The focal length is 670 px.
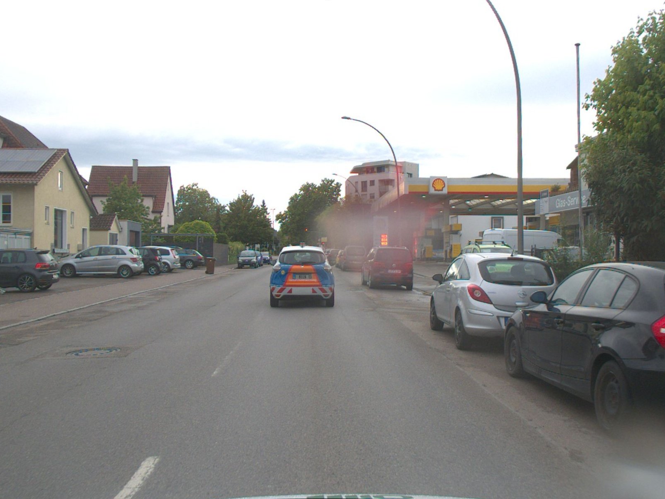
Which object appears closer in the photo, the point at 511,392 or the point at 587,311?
the point at 587,311

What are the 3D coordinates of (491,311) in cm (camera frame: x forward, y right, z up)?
(992, 234, -87)

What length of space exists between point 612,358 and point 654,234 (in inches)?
328

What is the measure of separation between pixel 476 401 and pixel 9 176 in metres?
31.9

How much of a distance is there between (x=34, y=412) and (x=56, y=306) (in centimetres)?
1294

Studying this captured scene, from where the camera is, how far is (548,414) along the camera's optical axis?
625 cm

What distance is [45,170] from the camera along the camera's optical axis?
111 ft

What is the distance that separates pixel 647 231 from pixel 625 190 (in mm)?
816

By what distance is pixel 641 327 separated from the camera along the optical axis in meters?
5.35

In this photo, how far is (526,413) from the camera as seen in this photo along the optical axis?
628cm

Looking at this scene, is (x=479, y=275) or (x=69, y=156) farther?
(x=69, y=156)

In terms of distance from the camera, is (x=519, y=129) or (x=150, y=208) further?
(x=150, y=208)

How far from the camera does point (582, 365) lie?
251 inches

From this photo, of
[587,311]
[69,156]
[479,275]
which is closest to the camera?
[587,311]

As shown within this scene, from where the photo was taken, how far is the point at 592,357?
20.0ft

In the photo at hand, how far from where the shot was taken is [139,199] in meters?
61.7

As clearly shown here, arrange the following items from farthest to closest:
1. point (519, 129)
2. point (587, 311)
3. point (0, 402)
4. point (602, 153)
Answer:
1. point (519, 129)
2. point (602, 153)
3. point (0, 402)
4. point (587, 311)

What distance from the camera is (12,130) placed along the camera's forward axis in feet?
182

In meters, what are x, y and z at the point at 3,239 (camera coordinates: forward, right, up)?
(29.57, -14.59, 0.41)

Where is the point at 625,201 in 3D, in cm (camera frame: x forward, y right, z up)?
(1265, 550, 86)

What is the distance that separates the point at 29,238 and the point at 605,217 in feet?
90.5

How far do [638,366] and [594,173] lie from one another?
9669mm

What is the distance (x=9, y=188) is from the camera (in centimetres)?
3271
